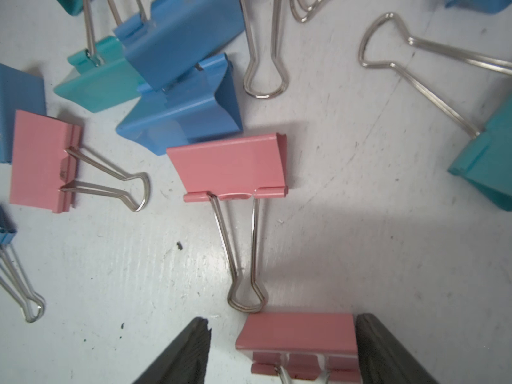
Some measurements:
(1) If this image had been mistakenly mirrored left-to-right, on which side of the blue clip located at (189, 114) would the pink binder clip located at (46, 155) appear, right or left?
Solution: Right
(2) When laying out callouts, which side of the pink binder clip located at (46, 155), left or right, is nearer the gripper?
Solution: Right
